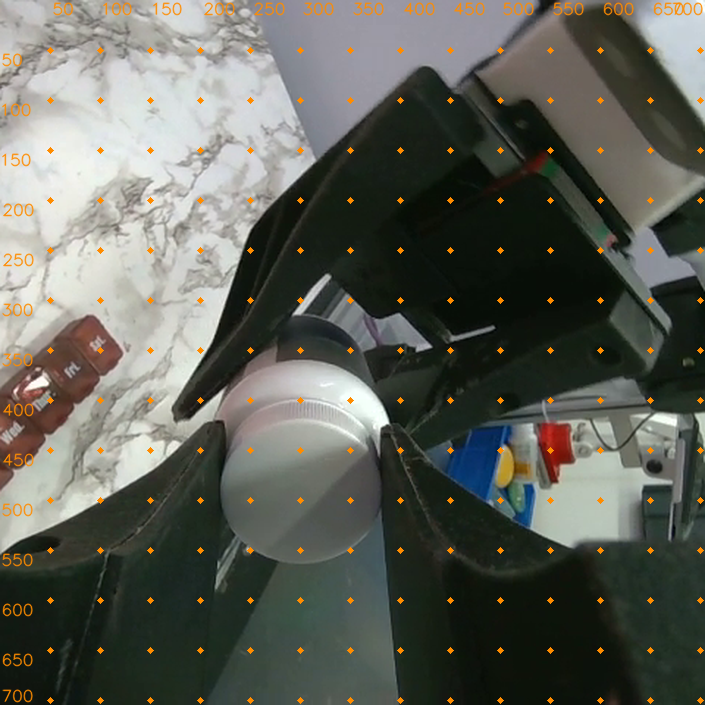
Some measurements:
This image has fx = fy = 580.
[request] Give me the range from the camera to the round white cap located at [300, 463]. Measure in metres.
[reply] 0.135 m.
